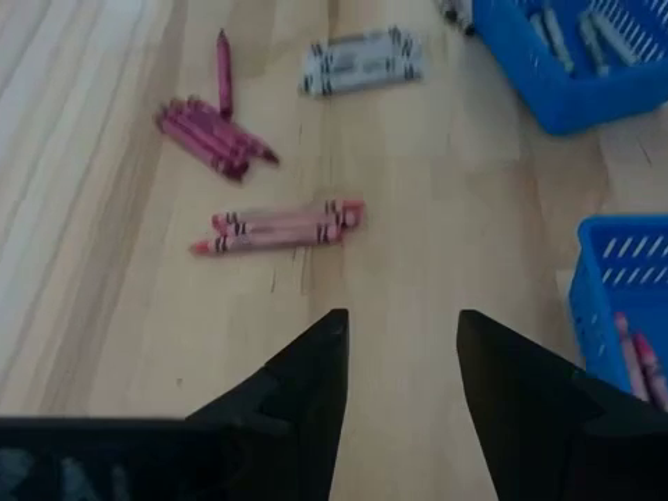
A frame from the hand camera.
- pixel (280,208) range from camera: 281mm.
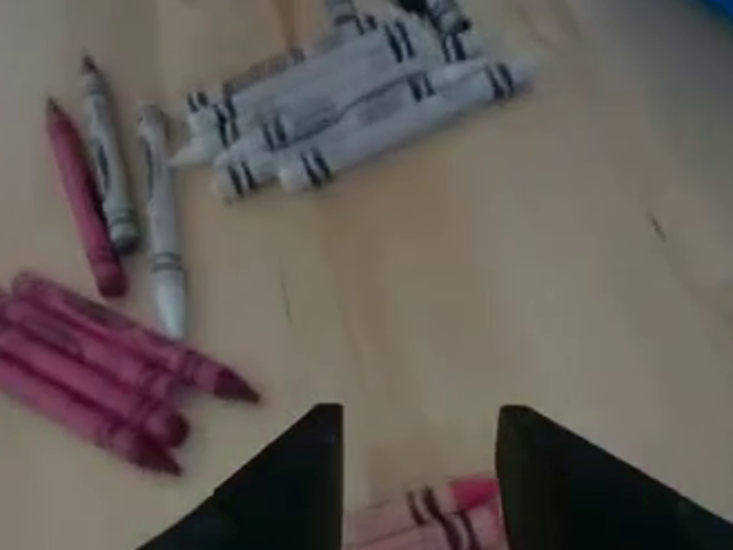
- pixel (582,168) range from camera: 203mm.
